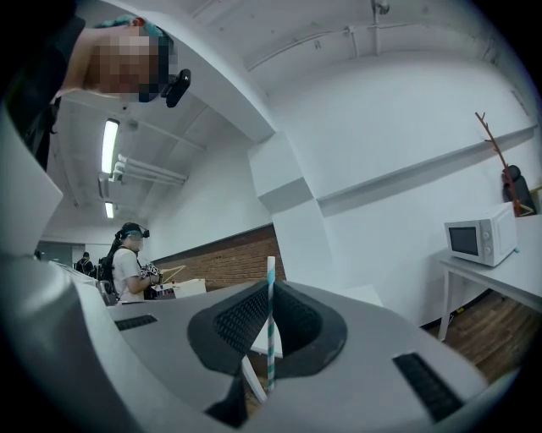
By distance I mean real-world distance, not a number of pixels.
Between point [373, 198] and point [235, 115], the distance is 1.23 m.
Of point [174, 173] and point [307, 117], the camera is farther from point [174, 173].
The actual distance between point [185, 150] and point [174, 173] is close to 0.49 m.
